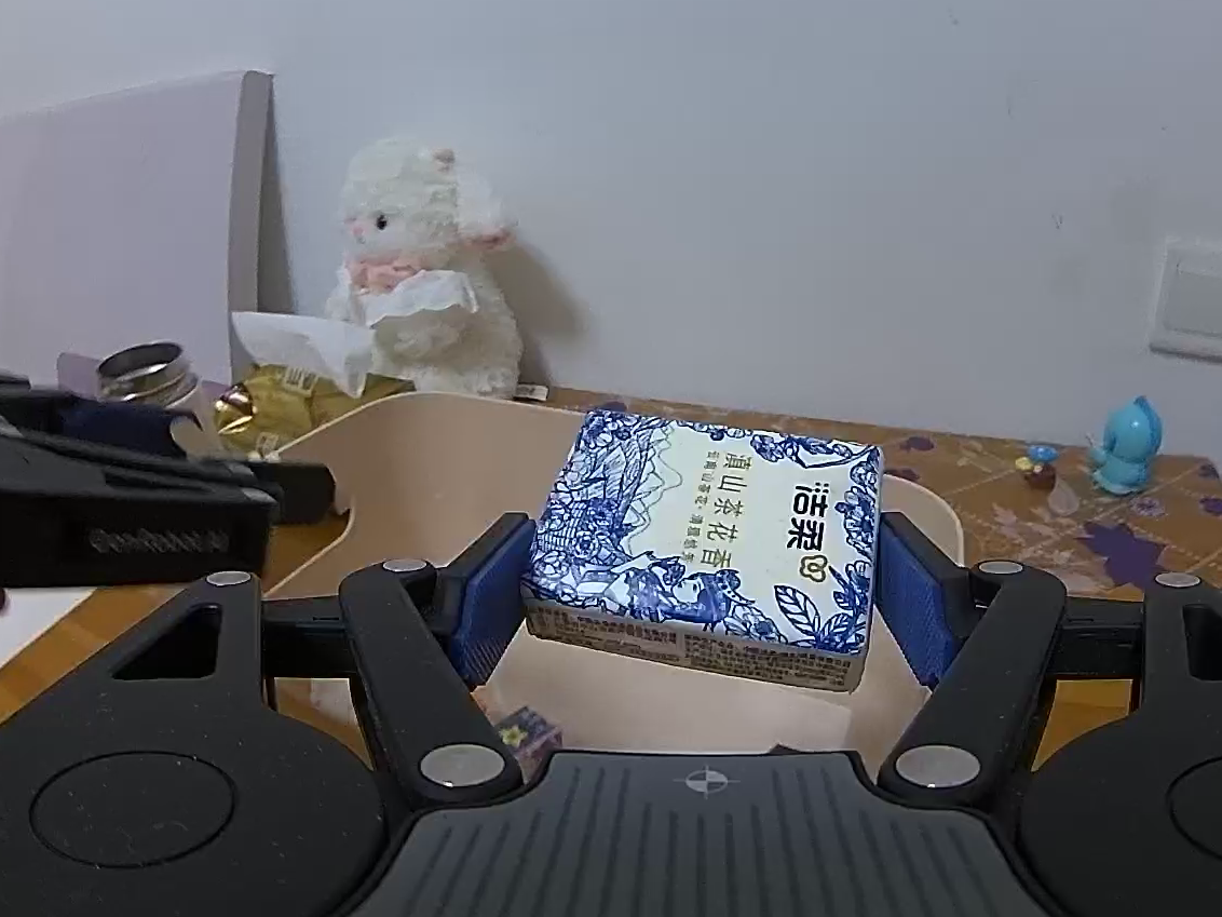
teleop here, will the blue-and-white patterned box fit between the pads at 10 centimetres open? Write 1 for yes and 0 for no. -> 1
Which sits further from the lens, the small blue figurine @ (1121, 461) or the blue-and-white patterned box? -> small blue figurine
Looking at this photo, what's the depth of the plush lamb in cm? Digits only. -> 57.5
